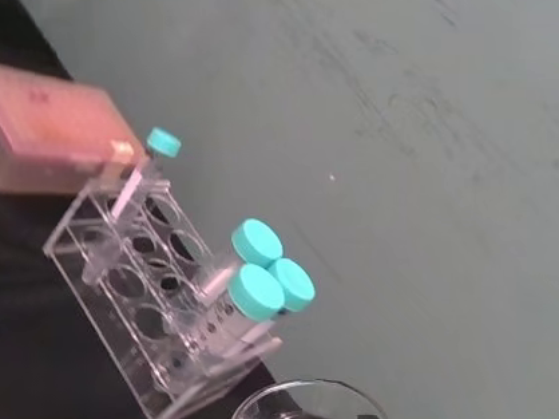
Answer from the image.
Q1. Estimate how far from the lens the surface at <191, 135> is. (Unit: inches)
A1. Estimated at 33.7in.

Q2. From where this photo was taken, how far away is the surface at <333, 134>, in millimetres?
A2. Close to 721mm.

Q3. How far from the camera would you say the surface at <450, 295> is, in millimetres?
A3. It's roughly 645mm from the lens.

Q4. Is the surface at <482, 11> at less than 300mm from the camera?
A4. No

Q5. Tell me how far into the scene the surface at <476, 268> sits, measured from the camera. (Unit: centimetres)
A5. It's about 62.7cm away.

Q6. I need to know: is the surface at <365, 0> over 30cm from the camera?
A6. Yes

